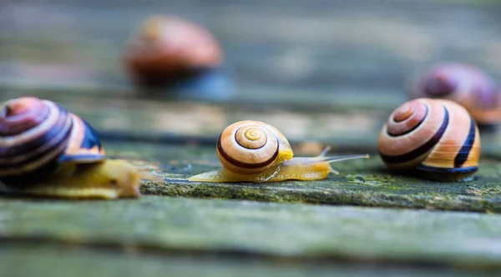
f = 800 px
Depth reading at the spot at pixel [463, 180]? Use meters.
about 0.167 metres
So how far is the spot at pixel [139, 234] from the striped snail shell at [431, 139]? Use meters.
about 0.069 metres
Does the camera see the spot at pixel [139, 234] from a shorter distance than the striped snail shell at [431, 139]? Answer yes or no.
yes
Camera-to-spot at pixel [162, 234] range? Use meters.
about 0.129 metres
